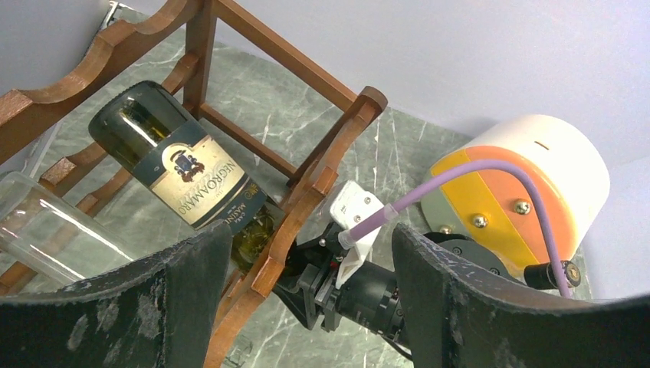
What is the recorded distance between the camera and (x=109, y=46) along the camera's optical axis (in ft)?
0.835

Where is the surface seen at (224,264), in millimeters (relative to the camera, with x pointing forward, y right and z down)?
(137, -42, 33)

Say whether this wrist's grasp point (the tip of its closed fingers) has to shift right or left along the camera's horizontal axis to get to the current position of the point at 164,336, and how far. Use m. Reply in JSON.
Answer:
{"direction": "left", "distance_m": 0.036}

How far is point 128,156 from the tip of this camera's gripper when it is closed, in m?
0.128

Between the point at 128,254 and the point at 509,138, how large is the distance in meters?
0.506

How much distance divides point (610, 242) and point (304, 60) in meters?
0.913

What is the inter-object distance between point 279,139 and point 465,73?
1.236 ft

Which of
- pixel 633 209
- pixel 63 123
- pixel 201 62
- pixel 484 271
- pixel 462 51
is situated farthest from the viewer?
pixel 633 209

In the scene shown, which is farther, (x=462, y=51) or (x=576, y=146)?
(x=462, y=51)

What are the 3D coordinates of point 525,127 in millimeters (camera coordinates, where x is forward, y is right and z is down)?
(519, 318, -92)

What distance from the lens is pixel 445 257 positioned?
10.0 cm

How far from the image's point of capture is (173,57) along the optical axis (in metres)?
0.564

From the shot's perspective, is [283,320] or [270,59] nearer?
[283,320]

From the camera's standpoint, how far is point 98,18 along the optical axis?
562 mm

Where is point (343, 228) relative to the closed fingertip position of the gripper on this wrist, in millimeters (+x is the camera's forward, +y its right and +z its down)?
(90, 20, 13)

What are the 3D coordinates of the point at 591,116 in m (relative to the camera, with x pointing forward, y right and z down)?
(0.691, 0.565, -0.146)

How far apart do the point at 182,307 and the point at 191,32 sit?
369 millimetres

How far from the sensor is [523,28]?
533 mm

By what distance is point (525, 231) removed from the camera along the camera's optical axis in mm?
481

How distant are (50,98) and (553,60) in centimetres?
71.5

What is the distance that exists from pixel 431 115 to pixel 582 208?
0.369 m

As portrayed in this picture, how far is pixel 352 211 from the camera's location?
0.243m

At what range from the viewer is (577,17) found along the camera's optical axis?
0.505 m

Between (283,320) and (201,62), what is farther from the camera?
(283,320)

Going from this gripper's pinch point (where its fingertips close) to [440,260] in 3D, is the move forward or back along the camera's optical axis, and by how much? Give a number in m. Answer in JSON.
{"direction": "back", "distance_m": 0.053}

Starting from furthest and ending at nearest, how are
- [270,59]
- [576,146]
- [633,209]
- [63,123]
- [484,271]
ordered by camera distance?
[633,209]
[270,59]
[576,146]
[63,123]
[484,271]

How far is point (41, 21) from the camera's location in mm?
431
